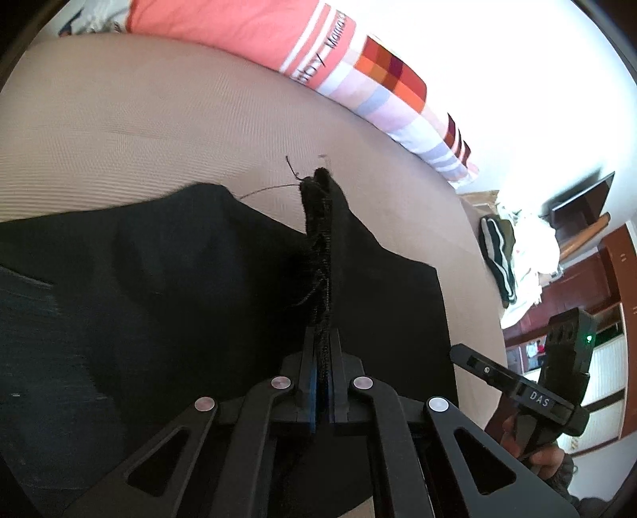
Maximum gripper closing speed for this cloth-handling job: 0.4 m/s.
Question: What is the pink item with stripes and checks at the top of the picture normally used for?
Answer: If it is a pillow, as it appears to be, it is normally used to rest the head on.

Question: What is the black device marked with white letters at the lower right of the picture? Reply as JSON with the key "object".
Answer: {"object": "a second black gripper, held in a hand"}

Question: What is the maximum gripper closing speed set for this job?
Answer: The maximum gripper closing speed is 0.4 m/s.

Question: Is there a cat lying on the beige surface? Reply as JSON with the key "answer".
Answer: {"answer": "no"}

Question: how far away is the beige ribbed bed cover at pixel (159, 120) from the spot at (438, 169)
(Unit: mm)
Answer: Around 637 millimetres.

